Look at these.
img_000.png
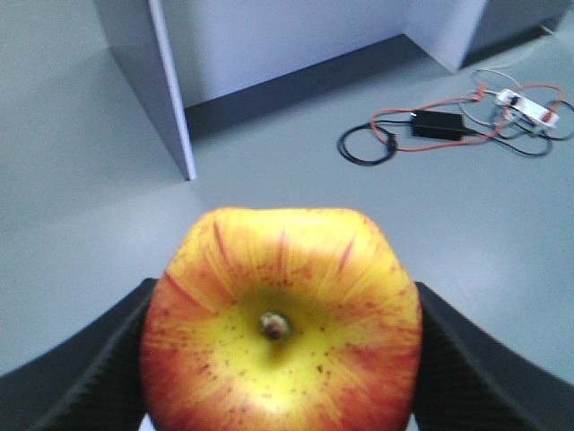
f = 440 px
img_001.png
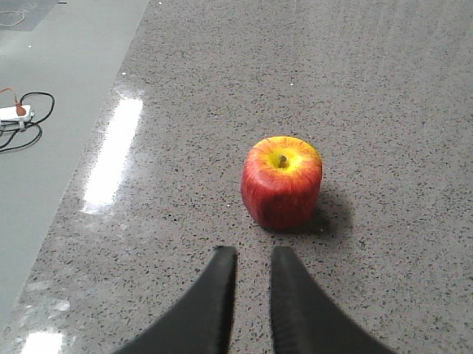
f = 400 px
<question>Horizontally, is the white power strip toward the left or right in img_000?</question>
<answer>right</answer>
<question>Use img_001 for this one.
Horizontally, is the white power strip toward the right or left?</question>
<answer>left</answer>
